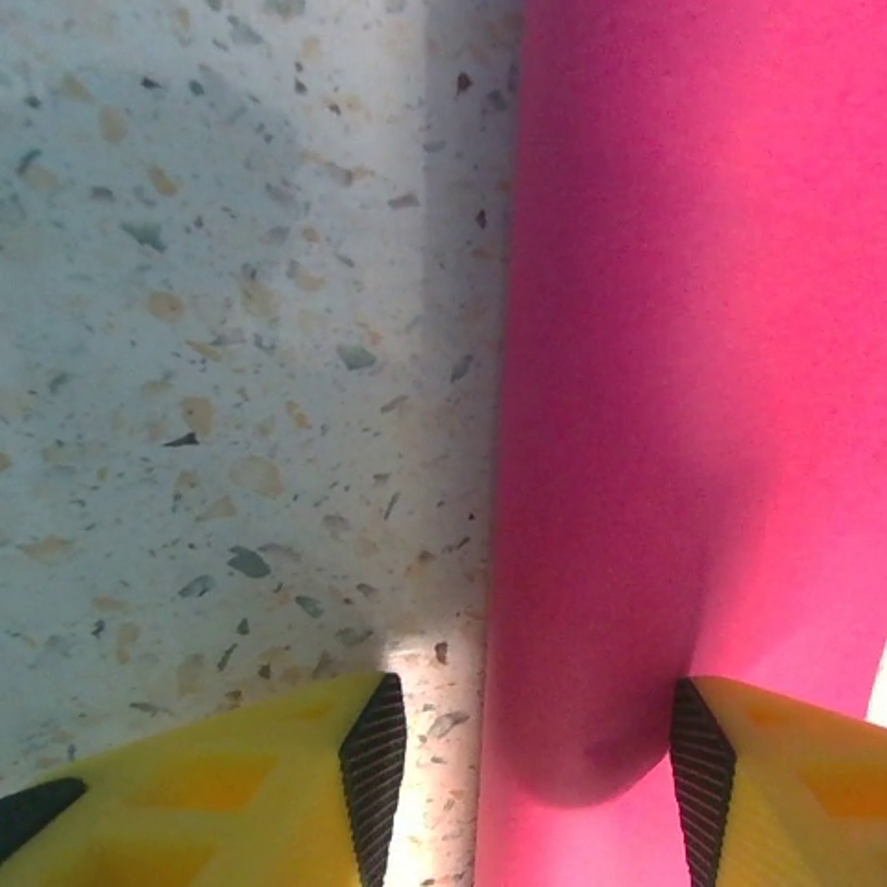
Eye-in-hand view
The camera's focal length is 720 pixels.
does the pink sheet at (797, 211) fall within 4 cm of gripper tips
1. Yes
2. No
2. No
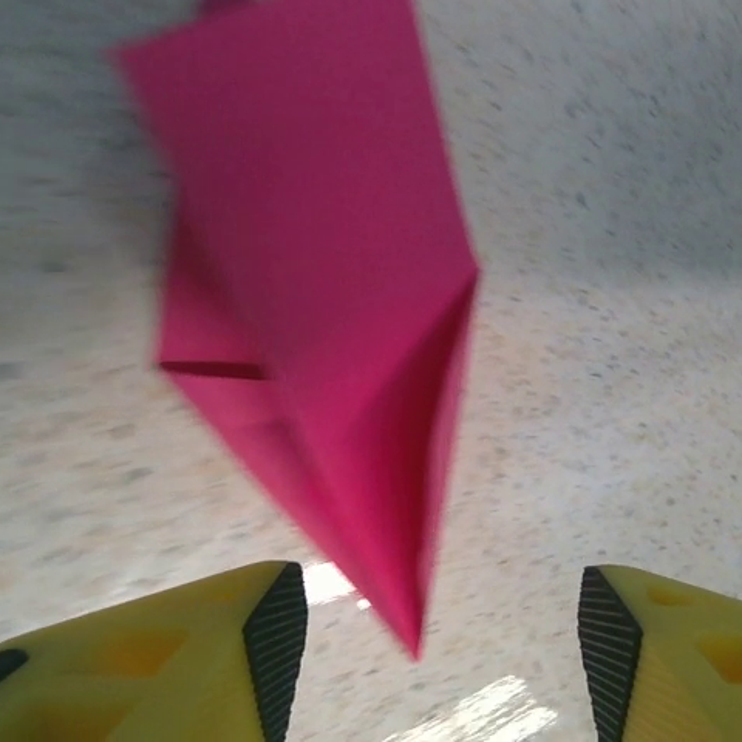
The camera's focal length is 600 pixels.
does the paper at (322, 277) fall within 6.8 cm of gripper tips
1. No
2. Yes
1. No
